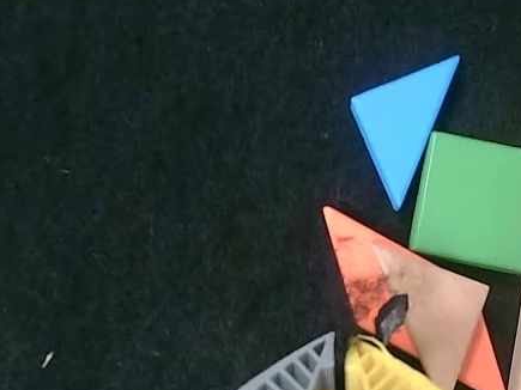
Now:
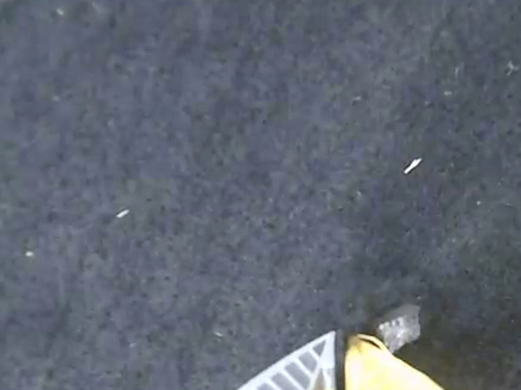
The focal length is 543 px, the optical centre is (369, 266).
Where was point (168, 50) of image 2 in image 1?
out of view
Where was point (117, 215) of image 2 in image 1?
out of view
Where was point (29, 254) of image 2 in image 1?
out of view
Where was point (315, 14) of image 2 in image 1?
out of view
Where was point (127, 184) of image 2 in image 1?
out of view
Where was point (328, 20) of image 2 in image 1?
out of view
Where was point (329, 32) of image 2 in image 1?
out of view
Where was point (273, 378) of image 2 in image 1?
on the gripper
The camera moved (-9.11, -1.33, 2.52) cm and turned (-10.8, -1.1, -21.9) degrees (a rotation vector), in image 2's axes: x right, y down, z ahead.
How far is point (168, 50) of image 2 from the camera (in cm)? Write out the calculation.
Same point in image 1: out of view, so can't triangulate
Depth ~ 12.1 cm
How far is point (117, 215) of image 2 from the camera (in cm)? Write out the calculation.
Same point in image 1: out of view, so can't triangulate
Depth ~ 12.6 cm
